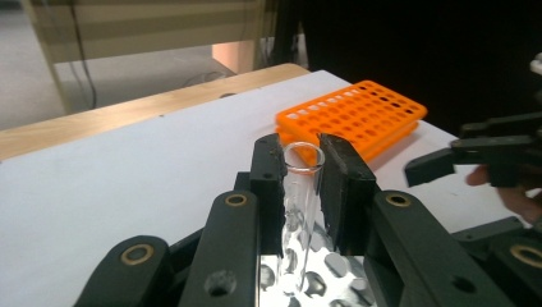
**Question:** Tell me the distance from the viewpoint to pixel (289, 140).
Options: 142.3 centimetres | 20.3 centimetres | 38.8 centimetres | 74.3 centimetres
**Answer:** 38.8 centimetres

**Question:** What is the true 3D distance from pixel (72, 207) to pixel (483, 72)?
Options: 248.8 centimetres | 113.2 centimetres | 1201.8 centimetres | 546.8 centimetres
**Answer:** 113.2 centimetres

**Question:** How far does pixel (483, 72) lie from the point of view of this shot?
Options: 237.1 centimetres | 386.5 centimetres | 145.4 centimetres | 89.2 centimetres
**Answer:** 89.2 centimetres

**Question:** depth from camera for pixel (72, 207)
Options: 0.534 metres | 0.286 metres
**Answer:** 0.286 metres

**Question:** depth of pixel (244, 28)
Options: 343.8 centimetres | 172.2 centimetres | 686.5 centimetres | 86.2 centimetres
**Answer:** 172.2 centimetres

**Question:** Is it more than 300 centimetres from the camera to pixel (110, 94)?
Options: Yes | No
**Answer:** No

